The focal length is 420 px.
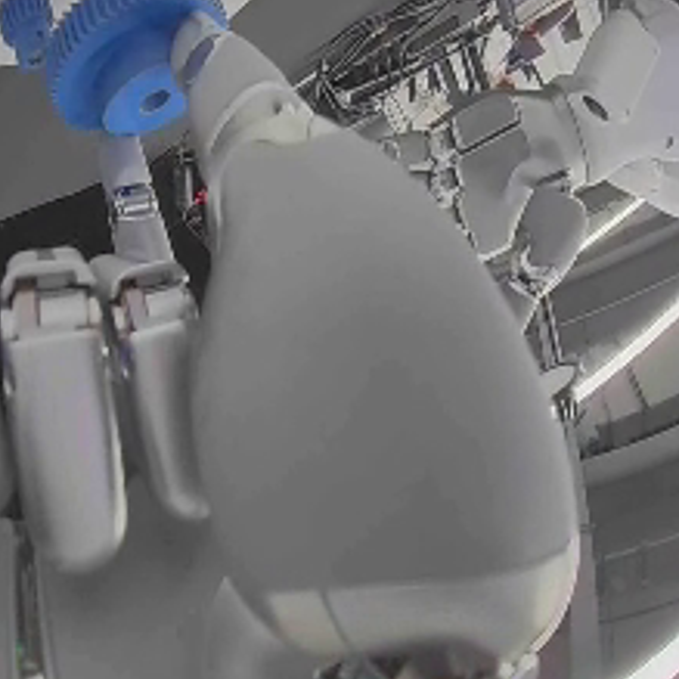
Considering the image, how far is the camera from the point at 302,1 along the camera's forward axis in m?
0.287

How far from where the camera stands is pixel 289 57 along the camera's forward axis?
0.432 m

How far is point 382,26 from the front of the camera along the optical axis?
540 millimetres

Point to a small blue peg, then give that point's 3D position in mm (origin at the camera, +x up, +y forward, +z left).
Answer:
(23, 20), at (84, 96, 108)

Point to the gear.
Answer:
(125,48)

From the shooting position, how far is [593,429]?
331.4 centimetres
